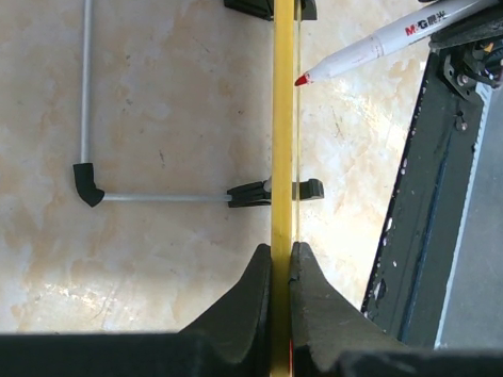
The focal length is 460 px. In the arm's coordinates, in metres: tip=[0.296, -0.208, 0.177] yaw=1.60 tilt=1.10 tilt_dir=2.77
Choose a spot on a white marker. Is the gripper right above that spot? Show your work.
White marker: at (421, 23)
Going straight down, the gripper lands at: (118, 247)
Offset right in the picture: about 0.041 m
Offset up in the picture: about 0.081 m
Picture right, in the arm's axes = (cos(yaw), sin(yaw)) = (cos(1.60), sin(1.60)) = (-0.029, 1.000)
Picture up, in the arm's axes = (-sin(yaw), cos(yaw)) = (-1.000, -0.029)
Move = offset right * picture right + offset up * picture up = 0.041 * (-0.029, 1.000) + 0.081 * (-1.000, -0.029) = (-0.082, 0.039) m
Goal = tip + move = (0.296, -0.208) + (-0.082, 0.039) = (0.214, -0.169) m
Length of the move = sqrt((-0.082)^2 + 0.039^2) = 0.091 m
Lined up (within 0.02 m)? 0.091 >= 0.02, so no
